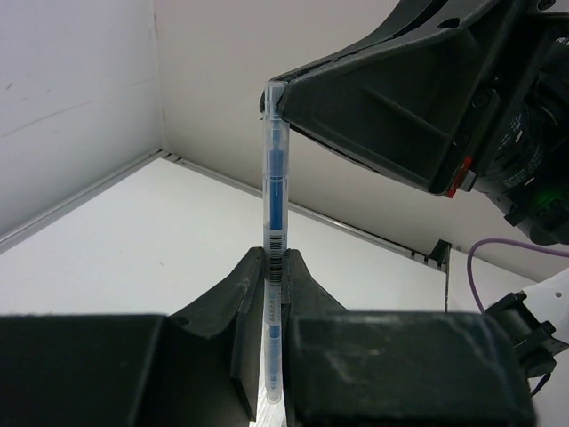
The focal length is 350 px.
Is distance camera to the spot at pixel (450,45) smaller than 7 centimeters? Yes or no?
no
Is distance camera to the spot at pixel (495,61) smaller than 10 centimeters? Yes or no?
no
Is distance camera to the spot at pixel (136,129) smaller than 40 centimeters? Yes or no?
no
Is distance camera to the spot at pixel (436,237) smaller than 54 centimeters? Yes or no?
no
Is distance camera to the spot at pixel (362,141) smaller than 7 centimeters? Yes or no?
no
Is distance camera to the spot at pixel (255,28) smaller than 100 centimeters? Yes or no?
yes
